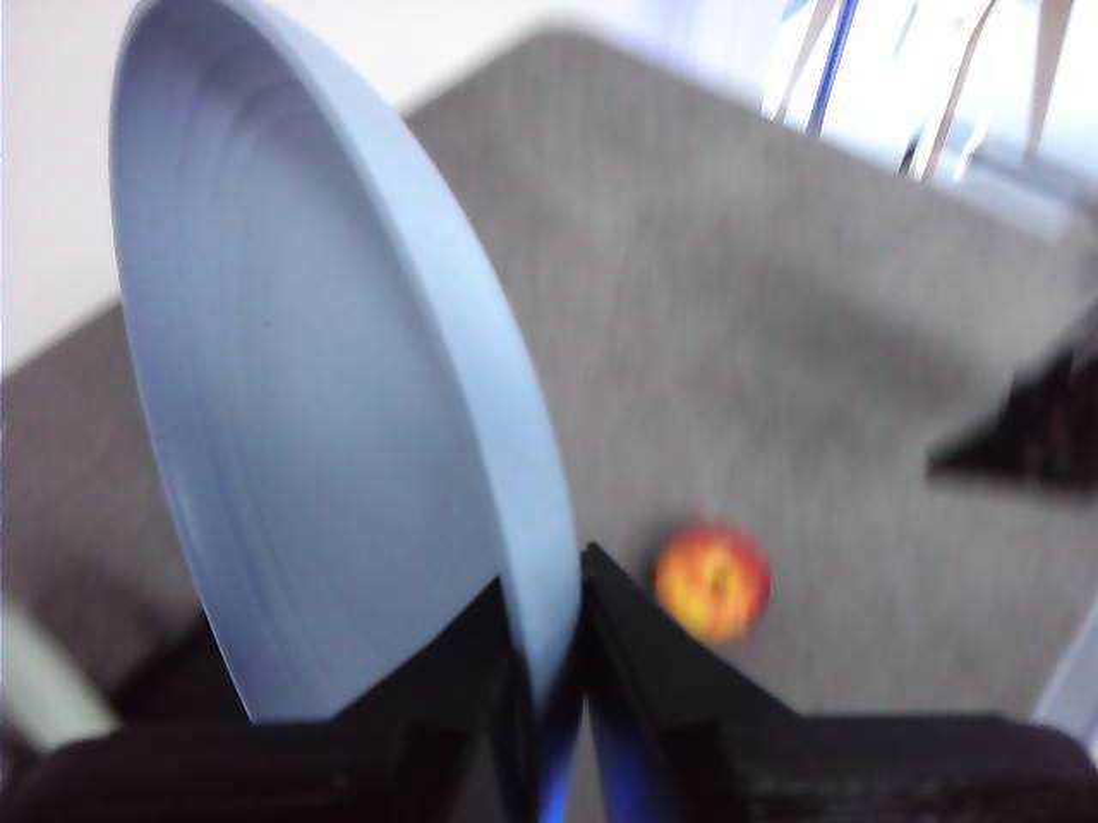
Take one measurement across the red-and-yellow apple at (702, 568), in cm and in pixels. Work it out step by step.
Physical size: about 8.2 cm
Endpoints: (669, 537), (757, 619)
Size in pixels = sqrt((757 - 669)^2 + (619 - 537)^2) = 120 px
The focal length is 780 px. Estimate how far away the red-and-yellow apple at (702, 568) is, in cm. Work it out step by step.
Depth = focal length * physical size / size in pixels = 780 * 8.2 / 120 = 53.3 cm
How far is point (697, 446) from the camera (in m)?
0.624
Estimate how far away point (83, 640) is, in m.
0.557
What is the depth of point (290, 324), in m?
0.194
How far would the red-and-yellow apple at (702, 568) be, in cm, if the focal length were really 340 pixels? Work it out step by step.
Depth = focal length * physical size / size in pixels = 340 * 8.2 / 120 = 23.2 cm
